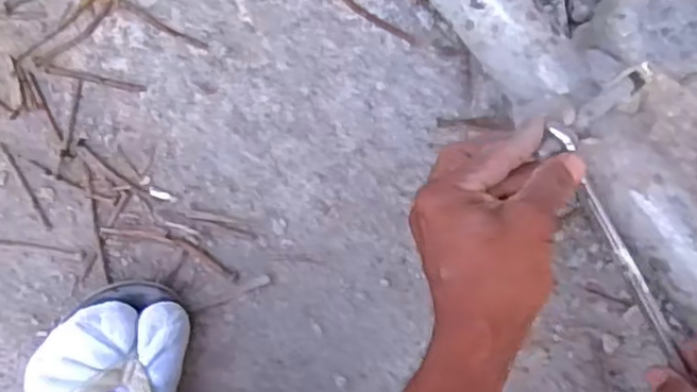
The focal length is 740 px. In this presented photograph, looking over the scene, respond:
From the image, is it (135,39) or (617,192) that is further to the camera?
(135,39)

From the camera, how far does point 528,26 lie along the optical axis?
451mm

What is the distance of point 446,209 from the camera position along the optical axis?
400mm

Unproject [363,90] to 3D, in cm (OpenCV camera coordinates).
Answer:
(1.0, -7.8, 55.1)

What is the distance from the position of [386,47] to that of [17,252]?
1.027 ft

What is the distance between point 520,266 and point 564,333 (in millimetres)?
218

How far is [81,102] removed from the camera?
52.6cm

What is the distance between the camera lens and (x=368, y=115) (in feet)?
1.817

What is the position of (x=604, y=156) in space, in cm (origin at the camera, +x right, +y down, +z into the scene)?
(14.9, -2.4, 46.9)

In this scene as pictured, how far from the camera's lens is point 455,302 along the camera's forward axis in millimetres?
382

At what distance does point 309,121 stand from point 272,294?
13.1cm

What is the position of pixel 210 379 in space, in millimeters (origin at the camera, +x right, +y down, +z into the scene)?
(-104, 138, 554)

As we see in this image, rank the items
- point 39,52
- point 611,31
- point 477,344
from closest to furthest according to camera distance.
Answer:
point 477,344 → point 611,31 → point 39,52

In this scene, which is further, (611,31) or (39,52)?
(39,52)

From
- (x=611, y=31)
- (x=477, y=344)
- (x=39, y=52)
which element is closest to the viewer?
(x=477, y=344)

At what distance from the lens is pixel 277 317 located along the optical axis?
0.552 m

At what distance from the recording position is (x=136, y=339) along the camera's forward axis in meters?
0.513

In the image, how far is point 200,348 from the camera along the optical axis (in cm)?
55.1

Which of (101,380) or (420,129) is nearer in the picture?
(101,380)

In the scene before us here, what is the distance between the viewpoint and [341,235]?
55.4 cm

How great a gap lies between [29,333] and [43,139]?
146mm

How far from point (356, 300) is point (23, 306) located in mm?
248

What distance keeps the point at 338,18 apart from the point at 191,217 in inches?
7.17
